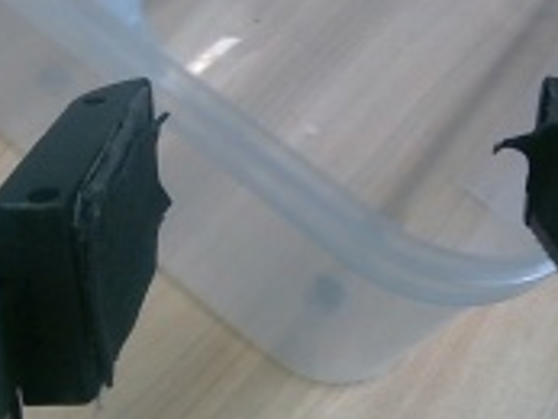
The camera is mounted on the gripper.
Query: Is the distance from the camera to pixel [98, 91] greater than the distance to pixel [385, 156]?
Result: Nope
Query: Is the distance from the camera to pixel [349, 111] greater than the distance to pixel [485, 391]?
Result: Yep
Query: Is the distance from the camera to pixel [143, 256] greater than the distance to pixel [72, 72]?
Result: Nope
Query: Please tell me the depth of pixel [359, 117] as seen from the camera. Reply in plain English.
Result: The z-distance from the camera to pixel [359, 117] is 26.2 cm.
